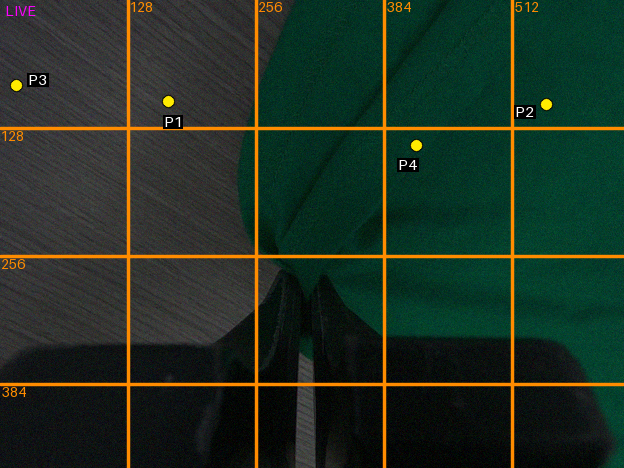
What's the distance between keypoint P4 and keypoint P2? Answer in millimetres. 55 millimetres.
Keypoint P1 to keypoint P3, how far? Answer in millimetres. 51 millimetres.
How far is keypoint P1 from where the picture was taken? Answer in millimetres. 136 millimetres.
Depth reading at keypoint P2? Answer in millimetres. 149 millimetres.
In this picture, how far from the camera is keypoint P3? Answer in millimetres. 130 millimetres.
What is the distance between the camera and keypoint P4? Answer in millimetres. 147 millimetres.
